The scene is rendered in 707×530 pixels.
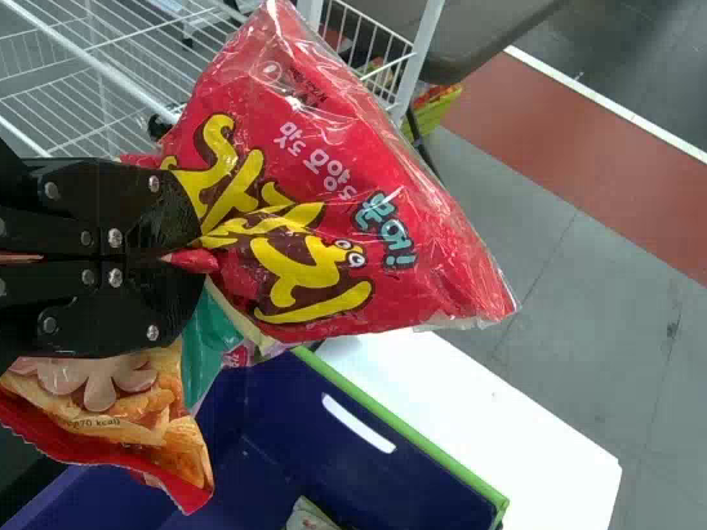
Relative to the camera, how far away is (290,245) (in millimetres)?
170

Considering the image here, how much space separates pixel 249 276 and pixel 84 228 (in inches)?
2.20

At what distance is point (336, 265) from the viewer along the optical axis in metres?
0.170

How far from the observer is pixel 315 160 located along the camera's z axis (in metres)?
0.187

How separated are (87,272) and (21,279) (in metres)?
0.017

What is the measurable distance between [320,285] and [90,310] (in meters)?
0.069

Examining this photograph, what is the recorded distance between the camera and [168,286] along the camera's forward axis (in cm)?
15.5

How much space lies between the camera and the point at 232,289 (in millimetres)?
174

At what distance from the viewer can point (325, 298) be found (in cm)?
17.4

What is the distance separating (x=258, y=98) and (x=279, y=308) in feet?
0.275

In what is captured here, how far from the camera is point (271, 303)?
0.175m

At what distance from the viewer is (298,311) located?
176 mm

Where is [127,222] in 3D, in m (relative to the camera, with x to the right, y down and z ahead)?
(-0.062, -0.012, 0.141)

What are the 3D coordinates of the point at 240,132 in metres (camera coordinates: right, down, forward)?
(-0.044, -0.052, 0.198)

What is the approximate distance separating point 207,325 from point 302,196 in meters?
0.059

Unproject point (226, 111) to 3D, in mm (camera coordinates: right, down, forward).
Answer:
(-50, -61, 201)

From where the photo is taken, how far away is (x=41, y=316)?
119mm
